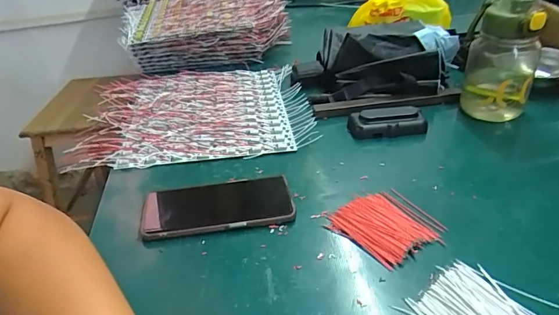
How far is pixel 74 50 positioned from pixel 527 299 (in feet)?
4.582

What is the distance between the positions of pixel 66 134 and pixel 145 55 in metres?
0.465

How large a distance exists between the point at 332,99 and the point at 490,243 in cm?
31.4

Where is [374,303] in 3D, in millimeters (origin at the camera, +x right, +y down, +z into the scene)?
(82, 126, 349)

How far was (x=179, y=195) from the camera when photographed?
472 mm

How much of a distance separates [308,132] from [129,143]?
255mm

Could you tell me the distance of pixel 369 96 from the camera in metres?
0.628

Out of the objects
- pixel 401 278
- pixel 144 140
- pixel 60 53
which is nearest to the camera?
pixel 401 278

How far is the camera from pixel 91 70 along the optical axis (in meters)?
1.331

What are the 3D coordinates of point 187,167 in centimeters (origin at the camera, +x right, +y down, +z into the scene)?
(-12.1, 1.3, 52.8)

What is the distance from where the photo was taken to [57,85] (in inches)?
54.25

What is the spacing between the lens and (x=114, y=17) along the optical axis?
1205 mm

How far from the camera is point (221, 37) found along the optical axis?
2.538ft

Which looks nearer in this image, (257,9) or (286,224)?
(286,224)

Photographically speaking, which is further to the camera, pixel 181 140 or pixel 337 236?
pixel 181 140

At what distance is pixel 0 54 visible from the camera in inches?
52.72

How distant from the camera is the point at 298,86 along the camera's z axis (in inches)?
26.54

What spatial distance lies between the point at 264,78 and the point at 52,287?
0.549 m

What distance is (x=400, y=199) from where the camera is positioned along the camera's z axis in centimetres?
44.1

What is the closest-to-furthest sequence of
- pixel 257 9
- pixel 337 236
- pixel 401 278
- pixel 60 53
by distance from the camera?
pixel 401 278 < pixel 337 236 < pixel 257 9 < pixel 60 53

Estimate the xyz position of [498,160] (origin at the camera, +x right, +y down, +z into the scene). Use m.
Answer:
(0.277, 0.004, 0.509)

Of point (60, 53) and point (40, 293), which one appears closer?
point (40, 293)

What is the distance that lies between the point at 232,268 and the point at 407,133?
31.4cm
